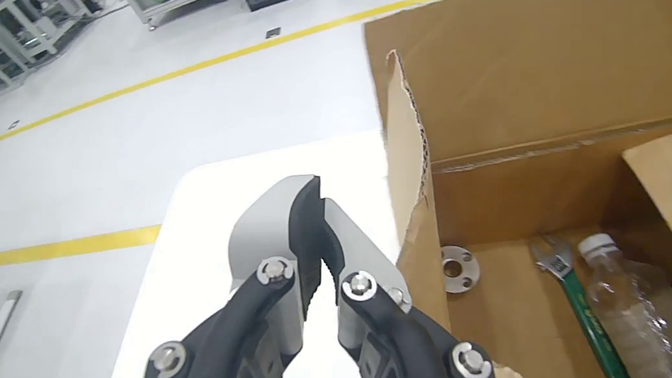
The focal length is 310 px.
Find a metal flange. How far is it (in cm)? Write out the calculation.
Location: (461, 268)
Edge pixels: (459, 246), (463, 292)
Size in pixels = sqrt((463 - 459)^2 + (292 - 246)^2) = 46 px
Real size: about 5.2 cm
Distance from the camera = focal length * real size / size in pixels = 310 * 5.2 / 46 = 35.0 cm
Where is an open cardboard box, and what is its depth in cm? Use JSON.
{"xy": [532, 73], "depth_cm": 22.1}
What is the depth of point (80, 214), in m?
1.663
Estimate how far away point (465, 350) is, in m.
0.073
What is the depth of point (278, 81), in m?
1.821
